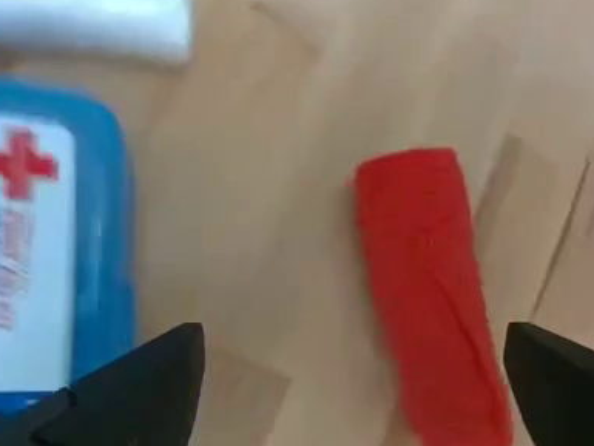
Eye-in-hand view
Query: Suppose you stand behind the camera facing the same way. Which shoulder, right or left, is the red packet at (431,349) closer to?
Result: right
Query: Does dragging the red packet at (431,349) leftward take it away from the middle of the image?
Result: no
